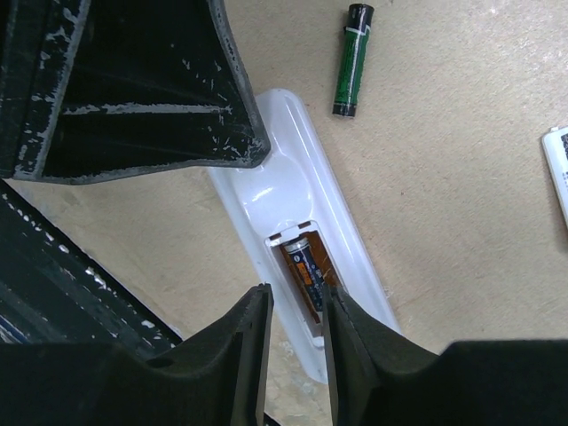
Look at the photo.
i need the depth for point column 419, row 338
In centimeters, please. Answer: It's about 18.6 centimeters away.
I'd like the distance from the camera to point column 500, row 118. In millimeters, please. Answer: It's roughly 157 millimeters from the lens.
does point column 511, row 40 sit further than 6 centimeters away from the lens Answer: Yes
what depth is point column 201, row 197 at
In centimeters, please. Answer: Maybe 18.6 centimeters.
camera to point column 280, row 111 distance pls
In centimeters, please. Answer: Close to 15.4 centimeters.
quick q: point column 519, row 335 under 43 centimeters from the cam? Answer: Yes
